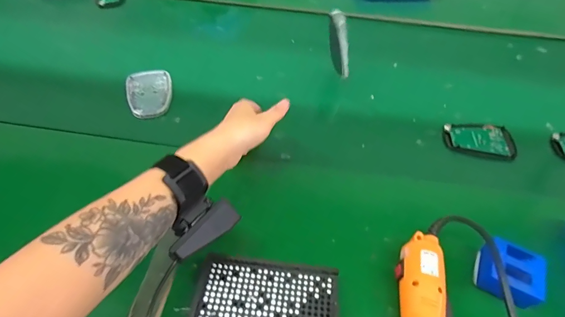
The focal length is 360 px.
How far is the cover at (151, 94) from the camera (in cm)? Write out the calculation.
Endpoints: (148, 70), (148, 118)
Real size ~ 7.6 cm
Size in pixels = 118 - 70 = 48 px
Depth = focal length * real size / size in pixels = 360 * 7.6 / 48 = 57.0 cm
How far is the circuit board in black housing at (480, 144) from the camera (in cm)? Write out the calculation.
Endpoints: (442, 135), (515, 144)
Real size ~ 10.6 cm
Size in pixels = sqrt((515 - 442)**2 + (144 - 135)**2) = 74 px
Depth = focal length * real size / size in pixels = 360 * 10.6 / 74 = 51.6 cm
